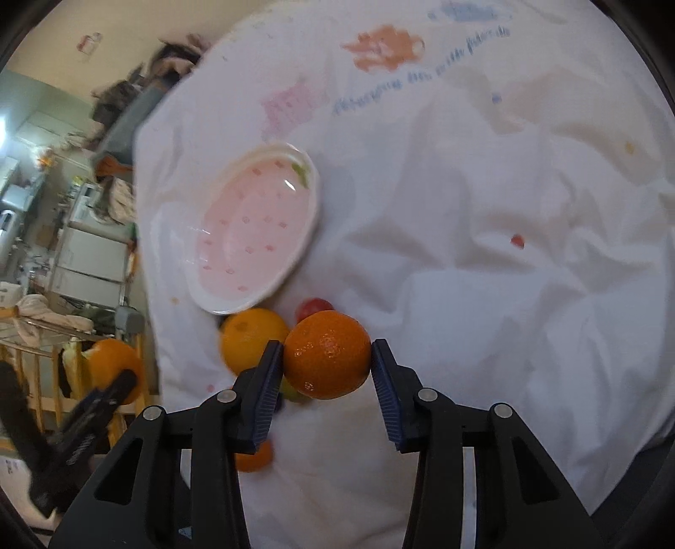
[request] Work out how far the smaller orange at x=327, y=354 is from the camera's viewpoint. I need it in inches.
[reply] 4.1 inches
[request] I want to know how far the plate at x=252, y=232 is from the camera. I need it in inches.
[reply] 11.2 inches
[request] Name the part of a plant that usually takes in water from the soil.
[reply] The roots
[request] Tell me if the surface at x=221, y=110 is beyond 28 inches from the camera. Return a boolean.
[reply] False
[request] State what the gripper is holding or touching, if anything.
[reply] An orange
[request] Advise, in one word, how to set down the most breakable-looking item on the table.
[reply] Gently
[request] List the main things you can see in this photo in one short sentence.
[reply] A black gripper, some oranges, a small red item and a pink-and-white plate are in view over a white printed tablecloth.
